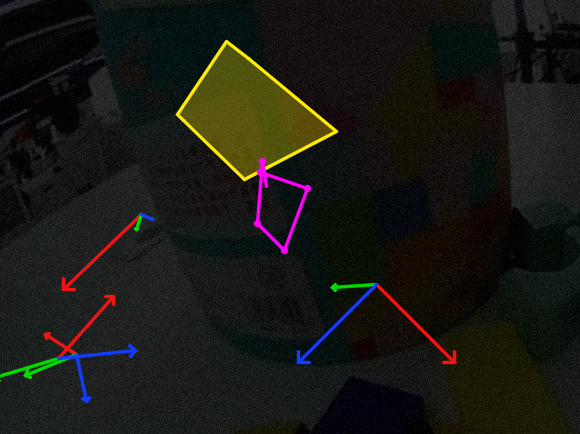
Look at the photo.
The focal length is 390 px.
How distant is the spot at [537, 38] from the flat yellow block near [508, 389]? 101.6cm
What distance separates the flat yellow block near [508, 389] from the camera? 10.0cm
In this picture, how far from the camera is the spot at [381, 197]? 12.3cm
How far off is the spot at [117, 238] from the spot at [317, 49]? 38.4cm
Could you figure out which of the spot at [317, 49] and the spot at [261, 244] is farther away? the spot at [261, 244]
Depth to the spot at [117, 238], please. 41.7cm
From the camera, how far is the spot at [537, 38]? 76.4cm
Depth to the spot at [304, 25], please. 10.0cm
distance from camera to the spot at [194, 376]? 17.5cm
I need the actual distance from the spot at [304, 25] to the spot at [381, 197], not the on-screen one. 6.0cm
